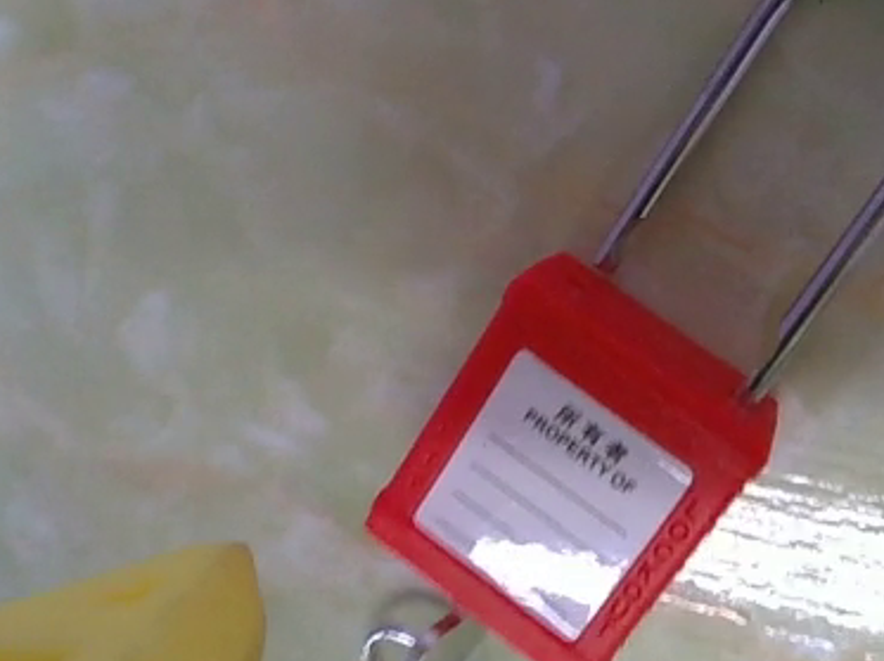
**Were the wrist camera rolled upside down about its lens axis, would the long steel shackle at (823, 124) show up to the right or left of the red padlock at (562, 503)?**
left

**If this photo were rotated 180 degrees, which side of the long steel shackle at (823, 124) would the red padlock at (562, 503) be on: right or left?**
right

